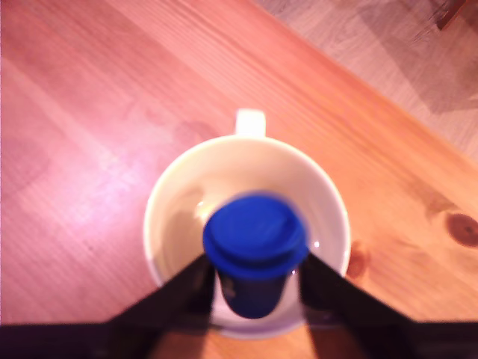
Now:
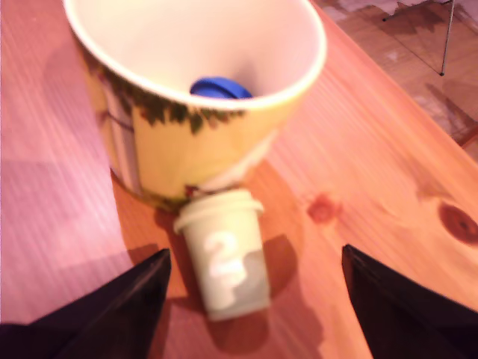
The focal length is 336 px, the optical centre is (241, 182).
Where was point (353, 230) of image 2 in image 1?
[383, 272]
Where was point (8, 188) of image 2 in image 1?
hidden
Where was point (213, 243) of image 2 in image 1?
out of view
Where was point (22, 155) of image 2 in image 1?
[120, 311]
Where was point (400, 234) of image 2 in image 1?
[420, 260]
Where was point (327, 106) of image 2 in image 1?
[332, 154]
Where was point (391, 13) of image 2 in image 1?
out of view
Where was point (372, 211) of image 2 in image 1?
[393, 247]
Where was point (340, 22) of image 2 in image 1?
out of view
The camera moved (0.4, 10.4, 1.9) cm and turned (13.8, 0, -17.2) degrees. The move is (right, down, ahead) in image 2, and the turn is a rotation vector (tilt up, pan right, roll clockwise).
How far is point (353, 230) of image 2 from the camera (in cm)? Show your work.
Match in image 1: (383, 272)
Lens distortion: small
Corrected for the turn = (383, 272) rotated by (-13.8, 0, 17.2) degrees = (350, 410)
Shift in y = 410 - 230 = 180 px
Pixels from centre = 410 - 182 = 228 px
Depth = (focal length * move down - pixels from centre * move ahead) / shift = (336 * 10.4 - 228 * 1.9) / 180 = (3494.4 - 433.2) / 180 = 3061.2 / 180 = 17.0 cm
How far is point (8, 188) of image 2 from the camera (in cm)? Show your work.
Match in image 1: hidden, so can't triangulate
Estimated depth ≈ 14.2 cm
